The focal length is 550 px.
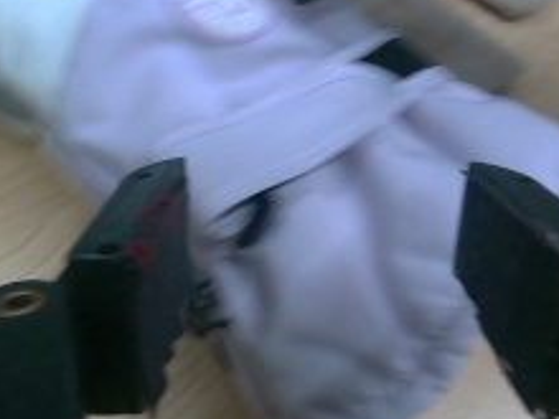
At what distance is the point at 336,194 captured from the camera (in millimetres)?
130

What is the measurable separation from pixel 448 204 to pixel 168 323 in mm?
74

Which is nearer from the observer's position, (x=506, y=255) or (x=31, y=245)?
(x=506, y=255)

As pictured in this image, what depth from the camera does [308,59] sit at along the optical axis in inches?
6.05

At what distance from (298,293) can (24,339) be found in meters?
0.069

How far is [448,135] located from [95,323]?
10.2 centimetres

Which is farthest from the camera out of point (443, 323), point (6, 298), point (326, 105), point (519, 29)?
point (519, 29)

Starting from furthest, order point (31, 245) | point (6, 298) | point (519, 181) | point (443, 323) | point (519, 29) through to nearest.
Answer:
point (519, 29)
point (31, 245)
point (443, 323)
point (519, 181)
point (6, 298)

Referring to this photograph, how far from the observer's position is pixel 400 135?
14.0cm

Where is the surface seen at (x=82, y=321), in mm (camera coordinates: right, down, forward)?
(-26, 15, 73)

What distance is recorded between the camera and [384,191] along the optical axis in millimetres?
131

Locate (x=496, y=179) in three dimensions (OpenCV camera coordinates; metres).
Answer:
(0.036, -0.005, 0.093)

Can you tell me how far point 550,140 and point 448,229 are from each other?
33mm

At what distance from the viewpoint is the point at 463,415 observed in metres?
0.175

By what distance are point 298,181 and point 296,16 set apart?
6.2 cm

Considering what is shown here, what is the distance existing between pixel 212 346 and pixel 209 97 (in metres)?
0.079

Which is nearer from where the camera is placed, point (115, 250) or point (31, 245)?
point (115, 250)

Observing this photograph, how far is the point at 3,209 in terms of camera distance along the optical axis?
19.1cm

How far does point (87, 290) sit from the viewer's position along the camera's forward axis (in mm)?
71

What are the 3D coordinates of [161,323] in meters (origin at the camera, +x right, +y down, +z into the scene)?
(-0.017, 0.017, 0.082)

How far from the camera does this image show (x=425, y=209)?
0.421 ft

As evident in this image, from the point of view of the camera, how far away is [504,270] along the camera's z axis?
8.6 centimetres

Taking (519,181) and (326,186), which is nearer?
(519,181)
